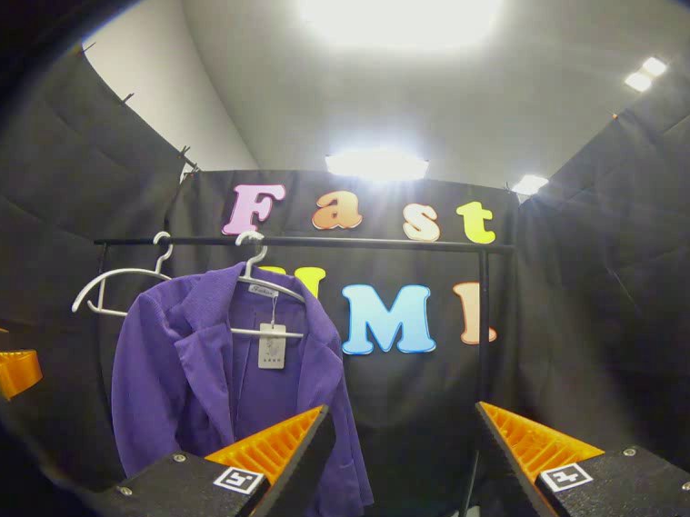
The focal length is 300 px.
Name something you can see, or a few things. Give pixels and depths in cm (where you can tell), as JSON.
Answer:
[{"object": "empty white hanger", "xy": [120, 290]}, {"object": "purple jacket", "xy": [219, 386], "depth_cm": 37.2}, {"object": "black rail", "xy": [301, 241], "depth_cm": 49.2}]

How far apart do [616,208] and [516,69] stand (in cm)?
198.1

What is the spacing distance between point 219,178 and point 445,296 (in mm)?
1295

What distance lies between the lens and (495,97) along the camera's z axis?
1.954m

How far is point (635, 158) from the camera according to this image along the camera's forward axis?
17.64 inches

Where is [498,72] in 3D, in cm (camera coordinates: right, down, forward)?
(111.9, -177.3, 166.9)

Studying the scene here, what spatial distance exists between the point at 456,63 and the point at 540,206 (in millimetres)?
1606

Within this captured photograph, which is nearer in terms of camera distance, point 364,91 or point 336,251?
point 336,251

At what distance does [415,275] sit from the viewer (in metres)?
1.156

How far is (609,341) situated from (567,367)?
19.7 cm

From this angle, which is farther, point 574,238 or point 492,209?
point 492,209

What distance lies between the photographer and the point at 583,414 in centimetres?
52.3

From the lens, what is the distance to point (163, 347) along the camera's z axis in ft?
1.165

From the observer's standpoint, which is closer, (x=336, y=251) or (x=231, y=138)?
(x=336, y=251)

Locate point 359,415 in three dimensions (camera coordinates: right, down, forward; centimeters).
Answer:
(2.6, 62.2, 89.0)

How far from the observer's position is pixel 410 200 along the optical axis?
1.367 metres

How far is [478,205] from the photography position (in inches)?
53.28

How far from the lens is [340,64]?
1.836m
